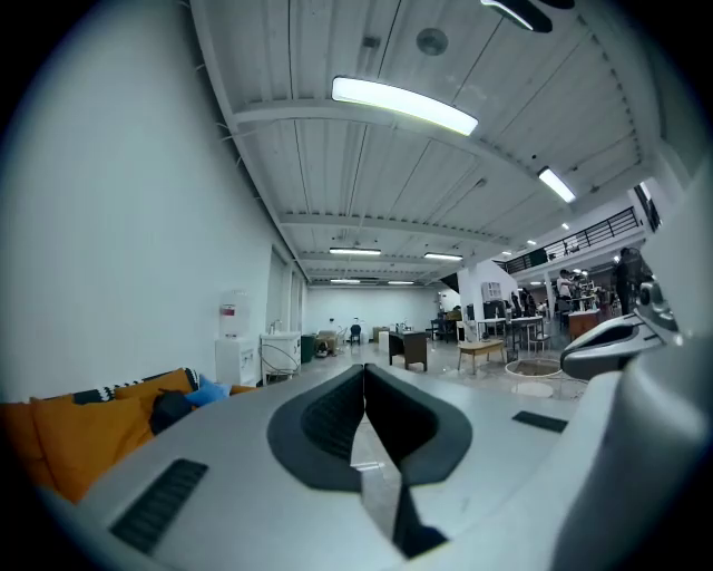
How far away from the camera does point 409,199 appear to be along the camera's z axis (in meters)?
2.511

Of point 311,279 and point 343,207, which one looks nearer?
point 343,207

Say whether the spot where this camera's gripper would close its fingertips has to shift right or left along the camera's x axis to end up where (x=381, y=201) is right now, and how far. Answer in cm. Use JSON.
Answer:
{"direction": "right", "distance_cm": 32.5}

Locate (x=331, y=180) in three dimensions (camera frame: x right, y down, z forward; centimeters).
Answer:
(-41.1, -143.8, 208.5)

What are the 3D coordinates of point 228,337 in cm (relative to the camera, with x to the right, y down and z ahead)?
(-126.3, 51.0, 132.2)

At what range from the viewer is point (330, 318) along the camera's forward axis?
5.003 metres

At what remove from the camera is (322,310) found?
16.497ft

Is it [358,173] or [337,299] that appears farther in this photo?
[337,299]

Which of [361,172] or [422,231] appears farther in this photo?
[422,231]

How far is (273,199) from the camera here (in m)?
2.276

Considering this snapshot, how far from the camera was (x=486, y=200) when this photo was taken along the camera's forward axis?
7.755 feet

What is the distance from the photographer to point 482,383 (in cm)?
191.5

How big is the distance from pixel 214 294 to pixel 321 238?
107.48 inches

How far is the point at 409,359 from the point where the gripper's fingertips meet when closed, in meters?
3.194

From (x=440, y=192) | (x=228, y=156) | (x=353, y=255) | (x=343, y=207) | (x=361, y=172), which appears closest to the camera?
(x=228, y=156)

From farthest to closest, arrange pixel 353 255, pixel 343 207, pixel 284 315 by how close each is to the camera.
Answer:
pixel 353 255 → pixel 284 315 → pixel 343 207

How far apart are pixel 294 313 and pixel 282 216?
112.39 inches

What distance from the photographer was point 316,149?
5.197 feet

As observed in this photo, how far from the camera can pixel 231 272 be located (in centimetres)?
158.9

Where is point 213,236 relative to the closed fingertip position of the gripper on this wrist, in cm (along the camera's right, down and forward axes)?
(-139.6, -49.6, 113.6)

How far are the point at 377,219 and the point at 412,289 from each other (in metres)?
3.006

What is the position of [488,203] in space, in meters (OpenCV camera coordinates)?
(2.305, -1.462, 2.443)

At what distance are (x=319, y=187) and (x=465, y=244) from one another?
391.9 cm

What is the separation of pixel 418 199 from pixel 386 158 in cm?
98.7

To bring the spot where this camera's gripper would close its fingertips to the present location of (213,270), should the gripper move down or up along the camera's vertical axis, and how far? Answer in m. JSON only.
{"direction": "up", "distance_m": 0.182}

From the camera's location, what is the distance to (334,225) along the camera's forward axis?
289.7 cm

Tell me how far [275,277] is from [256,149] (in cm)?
266.5
